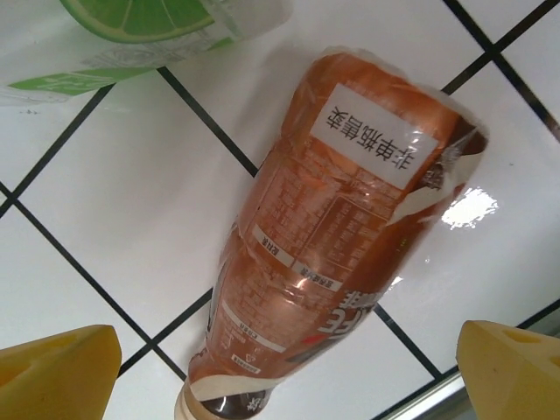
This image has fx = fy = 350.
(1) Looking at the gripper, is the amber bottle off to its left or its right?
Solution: Right, no doubt.
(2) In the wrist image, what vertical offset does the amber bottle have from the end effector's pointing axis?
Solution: 1.1 inches up in the tool frame.
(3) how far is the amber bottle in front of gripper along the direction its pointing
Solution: About 0.3 inches along the axis.
